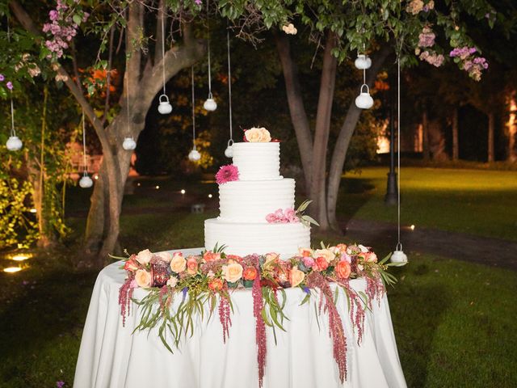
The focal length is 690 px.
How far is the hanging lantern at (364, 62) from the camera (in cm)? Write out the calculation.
Endpoints: (354, 62), (371, 62)
True size ~ 17.9 cm
Apparent size = 371 - 354 = 17 px
Depth = focal length * true size / apparent size = 690 * 17.9 / 17 = 726.5 cm
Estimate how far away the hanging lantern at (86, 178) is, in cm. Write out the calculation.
Endpoints: (85, 171), (85, 188)
True size ~ 23.8 cm
Apparent size = 188 - 171 = 17 px
Depth = focal length * true size / apparent size = 690 * 23.8 / 17 = 966.0 cm
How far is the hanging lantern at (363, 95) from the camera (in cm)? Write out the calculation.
Endpoints: (364, 83), (364, 109)
True size ~ 25.6 cm
Apparent size = 109 - 83 = 26 px
Depth = focal length * true size / apparent size = 690 * 25.6 / 26 = 679.4 cm
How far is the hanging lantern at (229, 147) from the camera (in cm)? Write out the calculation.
Endpoints: (229, 139), (228, 158)
True size ~ 19.9 cm
Apparent size = sqrt((229 - 228)**2 + (158 - 139)**2) = 19 px
Depth = focal length * true size / apparent size = 690 * 19.9 / 19 = 722.7 cm
